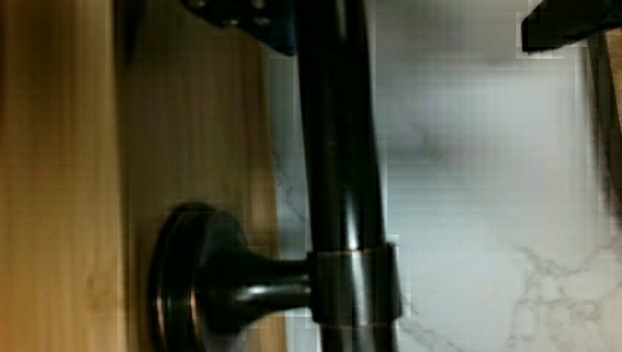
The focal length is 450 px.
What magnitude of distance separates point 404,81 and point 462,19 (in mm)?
38

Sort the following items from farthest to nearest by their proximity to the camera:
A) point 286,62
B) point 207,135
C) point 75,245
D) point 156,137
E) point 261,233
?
point 286,62 > point 261,233 > point 207,135 > point 156,137 > point 75,245

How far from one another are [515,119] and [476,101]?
0.73 inches

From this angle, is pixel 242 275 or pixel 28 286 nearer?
pixel 28 286

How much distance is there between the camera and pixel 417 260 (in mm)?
204

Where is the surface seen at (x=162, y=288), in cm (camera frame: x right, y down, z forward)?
(-3.8, 2.9, 11.1)

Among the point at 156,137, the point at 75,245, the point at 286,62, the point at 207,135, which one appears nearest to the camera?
the point at 75,245

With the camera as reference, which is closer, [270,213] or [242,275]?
[242,275]

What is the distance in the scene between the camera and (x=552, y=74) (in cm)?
20.0

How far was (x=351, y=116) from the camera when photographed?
0.404ft

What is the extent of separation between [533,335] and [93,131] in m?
0.188

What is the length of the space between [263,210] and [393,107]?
0.251ft

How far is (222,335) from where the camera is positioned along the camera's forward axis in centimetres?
12.1

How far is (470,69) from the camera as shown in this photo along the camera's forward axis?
206 millimetres

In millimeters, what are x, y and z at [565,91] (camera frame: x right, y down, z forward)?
(108, -35, 198)

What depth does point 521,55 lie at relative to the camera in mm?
202

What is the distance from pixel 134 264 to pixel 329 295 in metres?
0.049

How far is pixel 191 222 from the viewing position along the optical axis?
4.84 inches

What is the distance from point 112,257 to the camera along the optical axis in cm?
8.9

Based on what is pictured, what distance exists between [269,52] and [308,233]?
0.090m

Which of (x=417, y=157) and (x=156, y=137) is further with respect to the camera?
(x=417, y=157)

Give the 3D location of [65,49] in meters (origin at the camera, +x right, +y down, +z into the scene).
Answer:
(-0.052, -0.025, 0.093)

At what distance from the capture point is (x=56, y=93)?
0.093 metres
